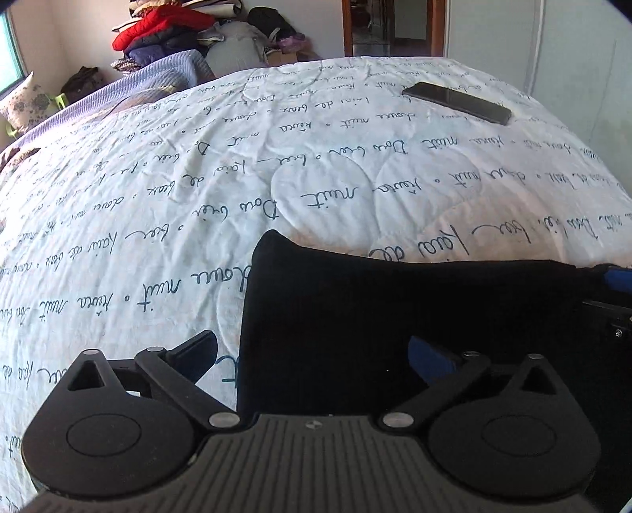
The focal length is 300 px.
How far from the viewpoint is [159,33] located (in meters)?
1.230

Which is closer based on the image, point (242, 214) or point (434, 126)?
point (242, 214)

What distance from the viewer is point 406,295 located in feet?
0.489

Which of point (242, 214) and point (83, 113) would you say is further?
point (83, 113)

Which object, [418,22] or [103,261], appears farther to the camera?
[418,22]

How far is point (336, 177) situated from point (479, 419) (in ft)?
0.738

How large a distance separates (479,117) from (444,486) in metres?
0.412

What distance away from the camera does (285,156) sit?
282 mm

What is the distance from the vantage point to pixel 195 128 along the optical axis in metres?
0.359

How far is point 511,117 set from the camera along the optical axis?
0.320 m

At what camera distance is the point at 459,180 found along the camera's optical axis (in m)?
0.234

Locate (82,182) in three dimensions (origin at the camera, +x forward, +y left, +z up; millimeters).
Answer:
(327, 347, 114)

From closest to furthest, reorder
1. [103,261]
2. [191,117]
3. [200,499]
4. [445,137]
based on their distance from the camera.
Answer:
[200,499] < [103,261] < [445,137] < [191,117]

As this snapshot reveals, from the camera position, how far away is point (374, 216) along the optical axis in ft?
0.713

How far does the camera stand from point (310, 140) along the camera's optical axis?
0.978 feet

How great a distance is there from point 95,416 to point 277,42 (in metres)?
2.345

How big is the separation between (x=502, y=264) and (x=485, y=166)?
143 millimetres

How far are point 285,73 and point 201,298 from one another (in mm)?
483

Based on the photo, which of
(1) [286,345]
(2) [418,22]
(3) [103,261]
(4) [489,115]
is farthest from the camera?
(2) [418,22]

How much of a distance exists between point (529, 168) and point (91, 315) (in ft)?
1.401

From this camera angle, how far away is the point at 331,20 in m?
1.851

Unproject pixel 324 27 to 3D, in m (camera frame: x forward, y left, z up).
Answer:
(1.906, -0.081, 1.898)

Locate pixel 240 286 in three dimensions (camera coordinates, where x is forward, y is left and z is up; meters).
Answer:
(0.190, 0.050, -0.019)
